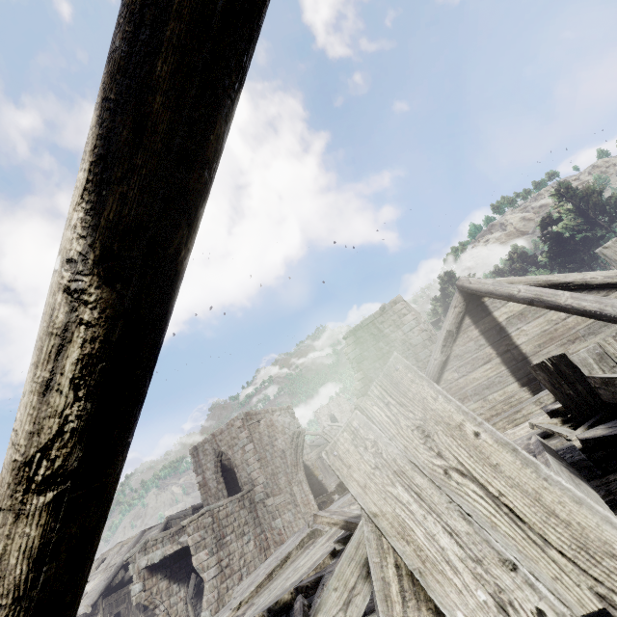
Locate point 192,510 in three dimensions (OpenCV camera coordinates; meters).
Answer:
(-9.60, 16.69, 25.50)

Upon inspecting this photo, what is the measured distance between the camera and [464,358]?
8.82 m

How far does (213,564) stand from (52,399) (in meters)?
19.0

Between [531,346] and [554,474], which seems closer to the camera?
[554,474]

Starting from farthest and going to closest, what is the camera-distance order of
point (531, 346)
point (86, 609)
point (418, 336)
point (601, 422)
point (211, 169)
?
point (86, 609)
point (418, 336)
point (531, 346)
point (601, 422)
point (211, 169)

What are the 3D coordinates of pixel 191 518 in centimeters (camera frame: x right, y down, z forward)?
(-599, 1073, 1579)

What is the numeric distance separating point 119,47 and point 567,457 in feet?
10.3

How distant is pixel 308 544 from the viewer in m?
5.01

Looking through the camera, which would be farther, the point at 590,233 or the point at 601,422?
the point at 590,233

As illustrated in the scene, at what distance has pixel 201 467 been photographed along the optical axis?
2228cm

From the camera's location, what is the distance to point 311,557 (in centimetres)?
422

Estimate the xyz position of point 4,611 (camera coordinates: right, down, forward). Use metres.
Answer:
(-1.22, 1.22, 1.24)

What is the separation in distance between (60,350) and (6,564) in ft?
2.96

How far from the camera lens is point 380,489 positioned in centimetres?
109

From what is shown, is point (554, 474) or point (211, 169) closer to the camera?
point (554, 474)

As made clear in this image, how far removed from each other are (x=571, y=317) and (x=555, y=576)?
9053 millimetres

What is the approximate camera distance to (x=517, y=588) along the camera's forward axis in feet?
2.68

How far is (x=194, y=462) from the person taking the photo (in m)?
22.7

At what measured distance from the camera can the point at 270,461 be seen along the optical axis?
19828mm

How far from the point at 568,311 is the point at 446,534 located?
277 inches

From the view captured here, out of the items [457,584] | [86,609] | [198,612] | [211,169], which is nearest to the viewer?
[457,584]

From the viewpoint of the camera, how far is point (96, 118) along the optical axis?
1.07m

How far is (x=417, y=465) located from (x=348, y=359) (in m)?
22.1
